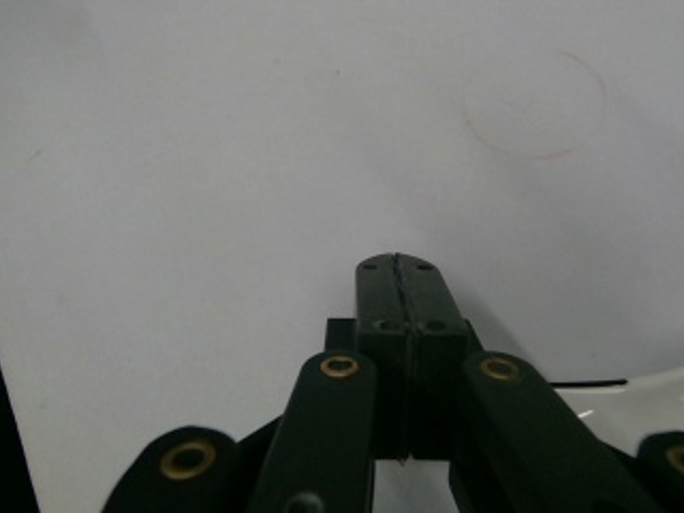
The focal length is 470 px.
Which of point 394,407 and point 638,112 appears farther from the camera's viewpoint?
point 638,112

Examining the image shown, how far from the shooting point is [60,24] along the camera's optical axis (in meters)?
0.19

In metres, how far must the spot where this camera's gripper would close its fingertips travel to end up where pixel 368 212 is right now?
0.03

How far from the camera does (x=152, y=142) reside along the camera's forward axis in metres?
0.16

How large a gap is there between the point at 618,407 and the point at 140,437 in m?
0.11

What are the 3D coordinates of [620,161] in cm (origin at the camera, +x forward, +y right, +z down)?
(11.9, 7.2, -2.5)

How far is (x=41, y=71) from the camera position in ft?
0.60

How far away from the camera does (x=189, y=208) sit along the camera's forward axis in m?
0.14

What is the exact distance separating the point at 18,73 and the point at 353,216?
157mm

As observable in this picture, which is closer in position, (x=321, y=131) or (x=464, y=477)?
(x=464, y=477)

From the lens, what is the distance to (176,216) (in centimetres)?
14.3

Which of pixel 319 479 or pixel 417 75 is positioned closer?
pixel 319 479

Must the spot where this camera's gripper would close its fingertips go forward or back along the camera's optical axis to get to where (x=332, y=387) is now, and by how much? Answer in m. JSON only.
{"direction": "back", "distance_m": 0.049}

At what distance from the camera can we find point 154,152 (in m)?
0.15

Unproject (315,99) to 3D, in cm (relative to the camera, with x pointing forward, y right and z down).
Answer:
(14.8, -0.8, -5.0)

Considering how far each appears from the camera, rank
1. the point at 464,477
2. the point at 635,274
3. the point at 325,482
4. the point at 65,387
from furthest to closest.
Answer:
the point at 65,387 > the point at 635,274 > the point at 464,477 > the point at 325,482

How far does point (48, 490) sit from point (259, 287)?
75 mm

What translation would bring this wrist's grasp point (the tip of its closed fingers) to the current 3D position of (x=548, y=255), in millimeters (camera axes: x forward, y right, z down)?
(2, 41, -7)

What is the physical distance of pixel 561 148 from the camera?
12.4 cm

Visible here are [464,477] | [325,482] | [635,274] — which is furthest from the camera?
[635,274]

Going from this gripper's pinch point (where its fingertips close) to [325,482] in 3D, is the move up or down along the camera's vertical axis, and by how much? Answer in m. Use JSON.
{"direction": "down", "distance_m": 0.017}

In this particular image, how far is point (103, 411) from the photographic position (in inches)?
4.89

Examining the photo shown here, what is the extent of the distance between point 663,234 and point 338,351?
0.293 feet

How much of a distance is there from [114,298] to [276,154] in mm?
64

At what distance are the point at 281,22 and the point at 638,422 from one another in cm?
16.0

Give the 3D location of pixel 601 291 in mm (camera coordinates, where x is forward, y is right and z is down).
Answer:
(109, 61, 8)

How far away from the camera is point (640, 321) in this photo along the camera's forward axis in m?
0.10
